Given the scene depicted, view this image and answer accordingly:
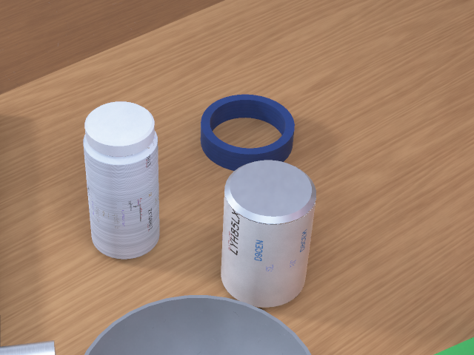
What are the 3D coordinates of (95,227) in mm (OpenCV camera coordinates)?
(-123, 43, 844)

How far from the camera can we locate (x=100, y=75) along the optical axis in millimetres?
1059

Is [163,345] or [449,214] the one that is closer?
[163,345]

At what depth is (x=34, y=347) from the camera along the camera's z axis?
75.7 centimetres

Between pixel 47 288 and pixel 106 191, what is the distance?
0.106 meters

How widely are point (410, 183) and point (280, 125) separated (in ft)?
0.478

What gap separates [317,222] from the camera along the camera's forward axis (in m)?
0.907

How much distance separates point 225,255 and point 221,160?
0.535ft

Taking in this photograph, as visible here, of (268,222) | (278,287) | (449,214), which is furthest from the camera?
(449,214)

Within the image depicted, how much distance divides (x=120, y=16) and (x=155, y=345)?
6.448 feet

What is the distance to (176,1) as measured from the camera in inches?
106.29

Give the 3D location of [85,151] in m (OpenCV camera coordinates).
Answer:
(-0.124, -0.021, 0.793)

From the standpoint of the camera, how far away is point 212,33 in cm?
112.6

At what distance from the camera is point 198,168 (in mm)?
955

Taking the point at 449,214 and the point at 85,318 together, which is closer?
the point at 85,318

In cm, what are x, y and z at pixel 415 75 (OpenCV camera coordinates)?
(19.9, -11.3, 108.1)

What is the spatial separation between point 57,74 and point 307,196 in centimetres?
40.1

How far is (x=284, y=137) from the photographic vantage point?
957mm

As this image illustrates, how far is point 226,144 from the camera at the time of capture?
946 mm

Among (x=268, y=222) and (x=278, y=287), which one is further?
(x=278, y=287)

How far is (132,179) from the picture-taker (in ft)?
2.601

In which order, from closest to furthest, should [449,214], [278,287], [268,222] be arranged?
1. [268,222]
2. [278,287]
3. [449,214]

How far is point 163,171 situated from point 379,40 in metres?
0.335
